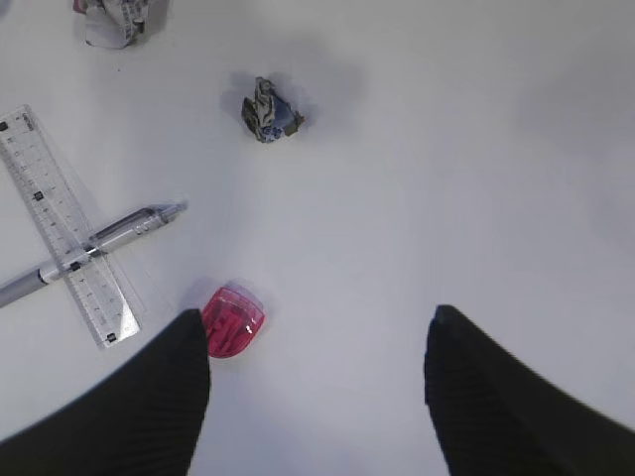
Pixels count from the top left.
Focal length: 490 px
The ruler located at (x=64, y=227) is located 0.250 m from the end effector's fingertips.
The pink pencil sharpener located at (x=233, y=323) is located 0.202 m from the end effector's fingertips.
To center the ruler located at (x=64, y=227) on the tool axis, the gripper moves 0.155 m to the left and 0.061 m down.
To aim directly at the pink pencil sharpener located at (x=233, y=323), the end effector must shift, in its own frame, down.
